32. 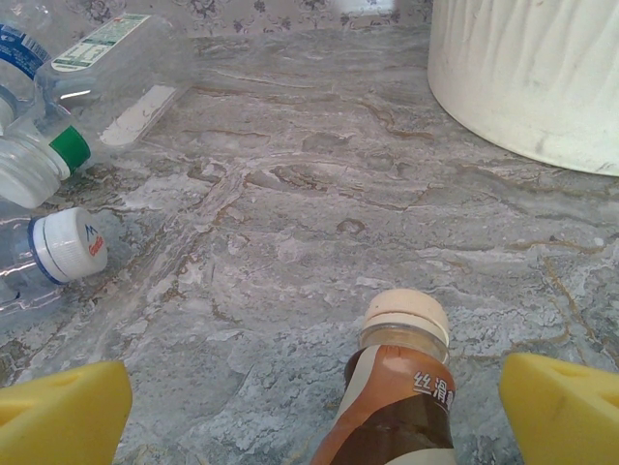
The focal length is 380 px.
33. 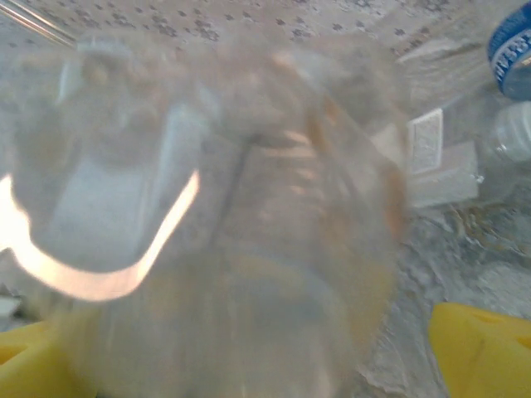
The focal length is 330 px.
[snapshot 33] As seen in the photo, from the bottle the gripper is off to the left.
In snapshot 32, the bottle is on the left.
